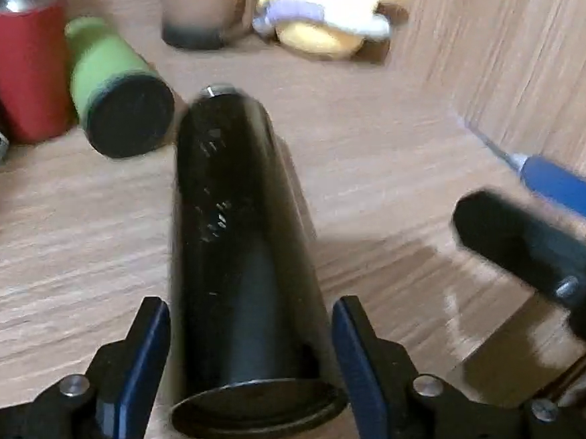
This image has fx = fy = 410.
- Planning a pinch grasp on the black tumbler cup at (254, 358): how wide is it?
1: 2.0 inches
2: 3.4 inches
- 1
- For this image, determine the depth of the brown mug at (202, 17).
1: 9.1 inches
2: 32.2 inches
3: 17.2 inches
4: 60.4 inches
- 3
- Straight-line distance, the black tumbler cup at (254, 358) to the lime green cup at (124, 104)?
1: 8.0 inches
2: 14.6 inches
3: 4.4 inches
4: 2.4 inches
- 1
